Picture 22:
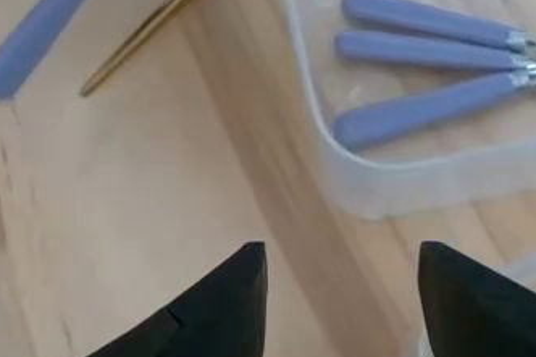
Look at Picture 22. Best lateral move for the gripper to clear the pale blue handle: left.
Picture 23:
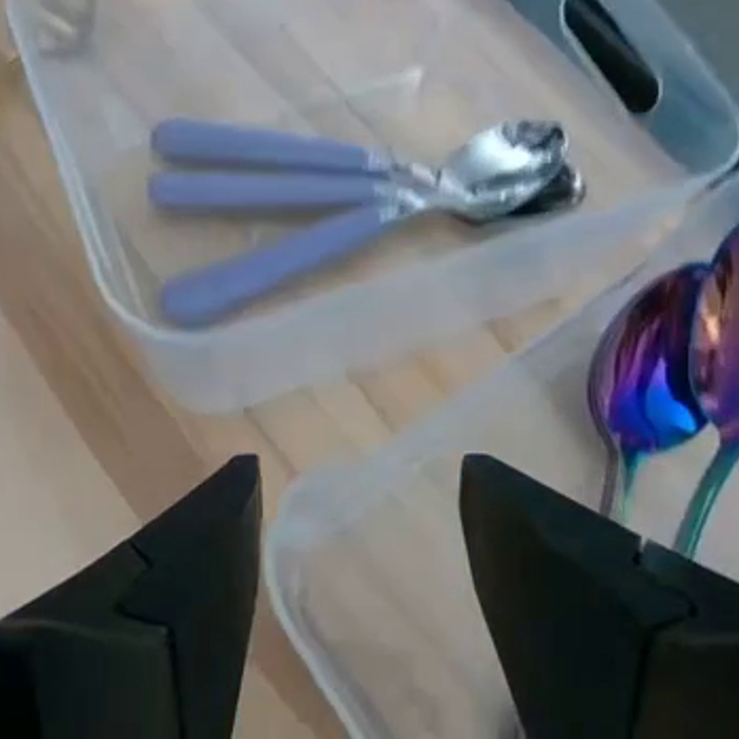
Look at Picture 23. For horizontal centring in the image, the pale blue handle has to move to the right.
